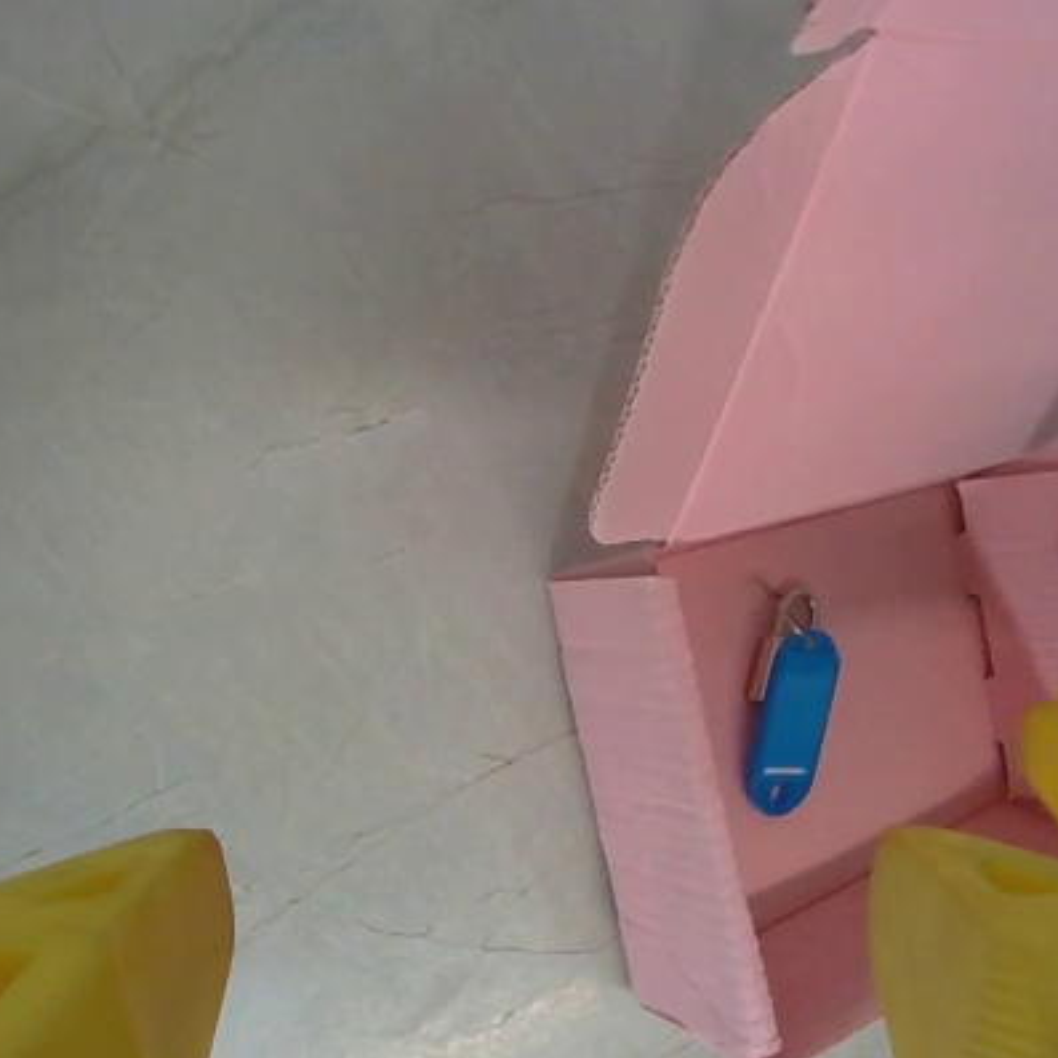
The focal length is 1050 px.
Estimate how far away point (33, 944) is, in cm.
7.0
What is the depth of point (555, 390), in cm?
24.7
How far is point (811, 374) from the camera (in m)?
0.20
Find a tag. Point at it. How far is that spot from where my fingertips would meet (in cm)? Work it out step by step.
Where the fingertips would meet: at (548, 887), depth ≈ 9.3 cm
Tag: at (792, 712), depth ≈ 26.1 cm
Ahead = object depth − fingertip depth = 26.1 − 9.3 = 16.8 cm
Right of the fingertips ≈ 6.2 cm
Down from the fingertips ≈ 2.0 cm
Straight-line distance = √(ahead² + right² + down²) = √(16.8² + 6.2² + 2.0²) = 18.0 cm
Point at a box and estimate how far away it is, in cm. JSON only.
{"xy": [848, 731], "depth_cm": 28.8}
